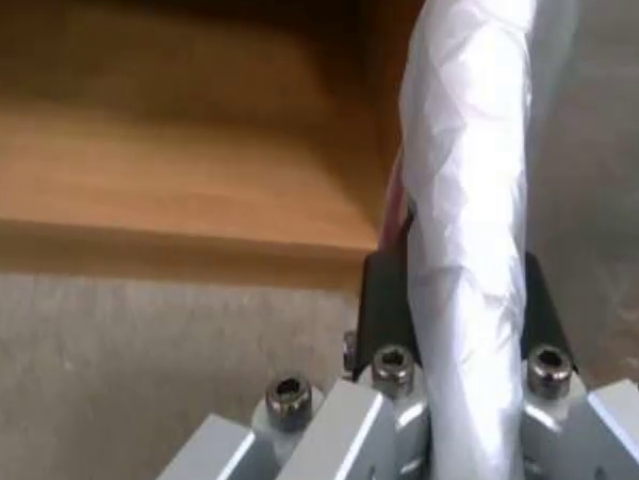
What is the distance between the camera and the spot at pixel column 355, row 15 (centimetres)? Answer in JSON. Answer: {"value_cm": 57.2}
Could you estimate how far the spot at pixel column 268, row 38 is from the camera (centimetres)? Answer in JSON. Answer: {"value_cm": 52.3}
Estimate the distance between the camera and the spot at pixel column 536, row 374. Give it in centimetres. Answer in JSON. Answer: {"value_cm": 9.7}
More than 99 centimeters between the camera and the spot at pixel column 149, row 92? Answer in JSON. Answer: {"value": false}
